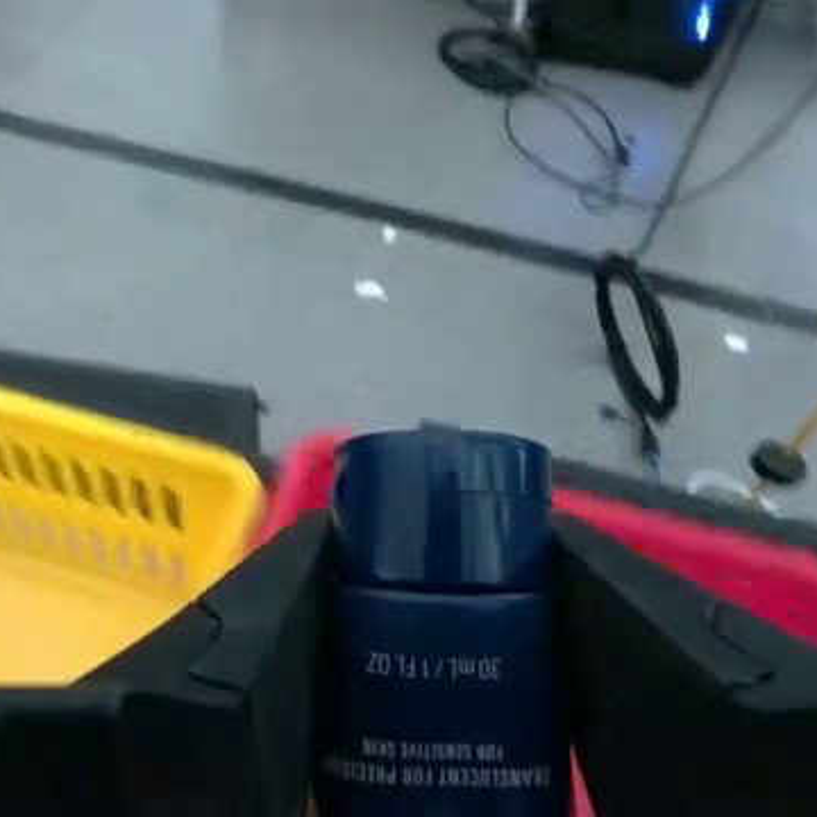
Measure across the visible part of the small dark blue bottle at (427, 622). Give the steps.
Actual size ≈ 2.6 cm
Edge pixels: (327, 622), (552, 622)
Size in the image = 552 - 327 = 225 px
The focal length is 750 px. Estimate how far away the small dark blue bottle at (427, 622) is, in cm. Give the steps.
Depth = focal length × actual size / size in the image = 750 × 2.6 / 225 = 8.7 cm
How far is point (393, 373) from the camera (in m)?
1.273
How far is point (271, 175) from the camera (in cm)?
152.9
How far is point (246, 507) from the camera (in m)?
0.138
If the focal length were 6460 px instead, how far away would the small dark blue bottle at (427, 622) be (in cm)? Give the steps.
Depth = focal length × actual size / size in the image = 6460 × 2.6 / 225 = 74.6 cm
